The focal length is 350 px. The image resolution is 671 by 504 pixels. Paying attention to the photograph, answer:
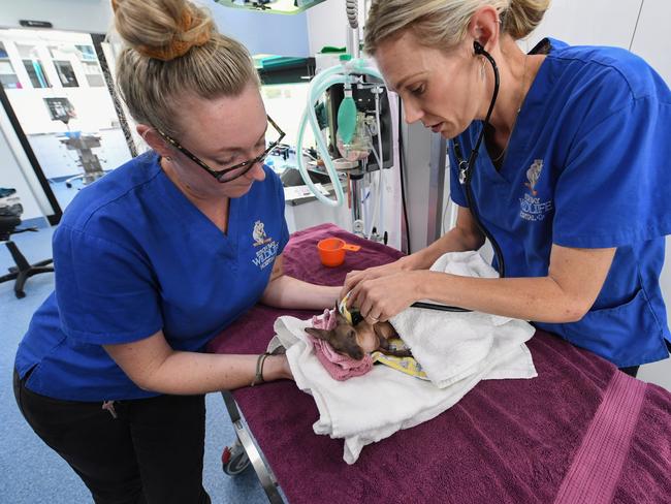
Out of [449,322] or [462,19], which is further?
[449,322]

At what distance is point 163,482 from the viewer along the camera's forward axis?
3.15 ft

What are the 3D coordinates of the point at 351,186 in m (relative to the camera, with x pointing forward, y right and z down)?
(1.62, 0.08, -0.31)

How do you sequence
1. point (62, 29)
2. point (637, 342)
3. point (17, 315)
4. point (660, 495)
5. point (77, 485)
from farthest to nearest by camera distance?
point (62, 29)
point (17, 315)
point (77, 485)
point (637, 342)
point (660, 495)

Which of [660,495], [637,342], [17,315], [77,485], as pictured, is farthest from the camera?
[17,315]

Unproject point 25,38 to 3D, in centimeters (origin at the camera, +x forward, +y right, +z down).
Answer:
(394, -354, -243)

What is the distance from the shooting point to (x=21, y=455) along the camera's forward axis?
65.7 inches

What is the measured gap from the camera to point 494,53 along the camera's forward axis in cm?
70

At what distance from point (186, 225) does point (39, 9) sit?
4.36 meters

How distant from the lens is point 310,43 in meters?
3.08

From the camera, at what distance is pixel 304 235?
1.57 meters

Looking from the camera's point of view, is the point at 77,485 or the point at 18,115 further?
the point at 18,115

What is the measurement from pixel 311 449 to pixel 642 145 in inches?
30.9

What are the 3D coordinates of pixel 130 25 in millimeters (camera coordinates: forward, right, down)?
(591, -351, -388)

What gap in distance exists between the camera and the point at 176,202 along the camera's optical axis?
2.61 feet

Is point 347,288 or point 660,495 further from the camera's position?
point 347,288

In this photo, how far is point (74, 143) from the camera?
15.3ft

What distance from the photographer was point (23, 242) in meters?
4.10

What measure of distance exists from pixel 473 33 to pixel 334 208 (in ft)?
4.99

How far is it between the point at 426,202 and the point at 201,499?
1321 mm

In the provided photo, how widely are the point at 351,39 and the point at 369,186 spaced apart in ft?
2.05

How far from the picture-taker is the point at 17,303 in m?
2.92

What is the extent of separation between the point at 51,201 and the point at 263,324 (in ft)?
15.8
